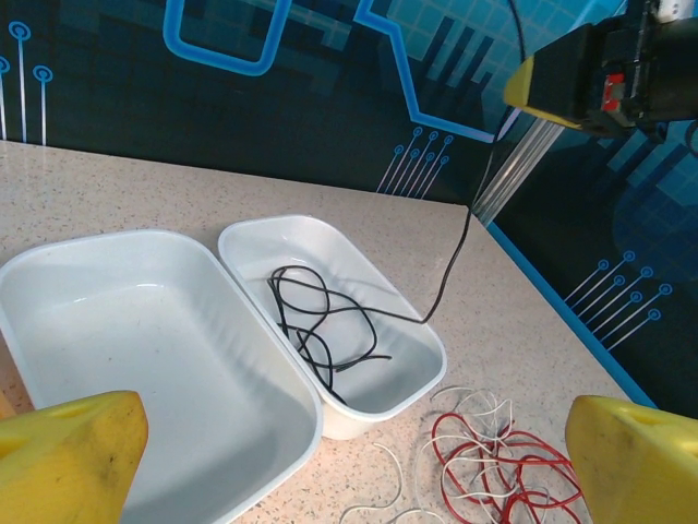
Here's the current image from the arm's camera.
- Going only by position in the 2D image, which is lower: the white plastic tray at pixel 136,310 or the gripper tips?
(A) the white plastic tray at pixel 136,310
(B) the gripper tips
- B
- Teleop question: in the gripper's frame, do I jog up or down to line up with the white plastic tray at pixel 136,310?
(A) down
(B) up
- A
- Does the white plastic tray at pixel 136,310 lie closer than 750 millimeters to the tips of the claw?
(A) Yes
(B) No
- A
